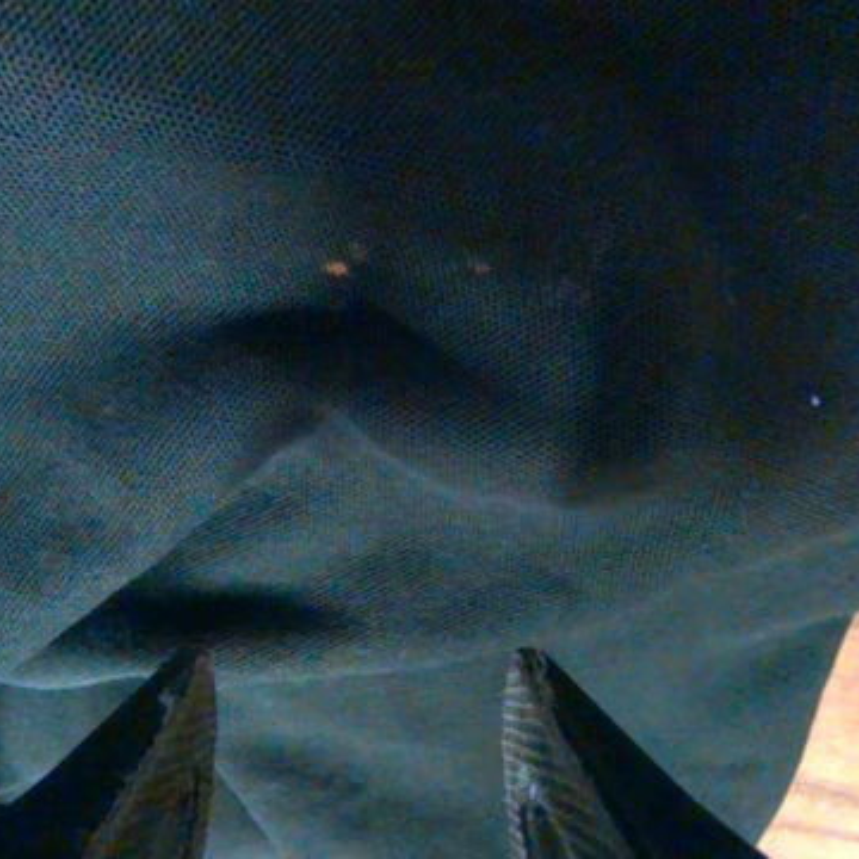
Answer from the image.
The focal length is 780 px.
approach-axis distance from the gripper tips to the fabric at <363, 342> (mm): 41
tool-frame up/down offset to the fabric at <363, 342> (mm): up: 34
